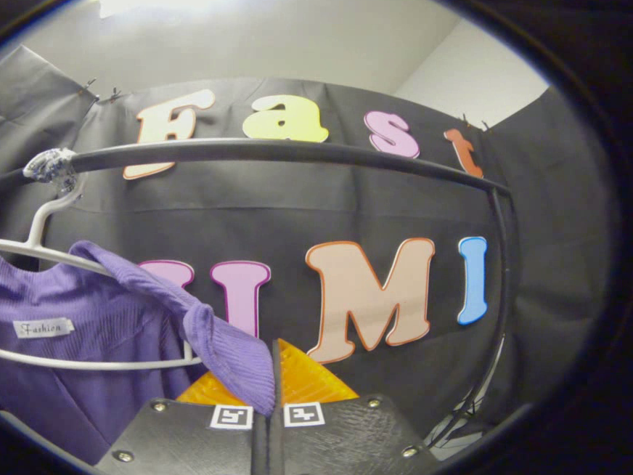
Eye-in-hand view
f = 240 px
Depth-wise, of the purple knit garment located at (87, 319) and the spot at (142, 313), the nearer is the purple knit garment located at (87, 319).
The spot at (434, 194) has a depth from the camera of 62 centimeters.
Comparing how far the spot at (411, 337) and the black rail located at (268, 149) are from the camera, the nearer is the black rail located at (268, 149).
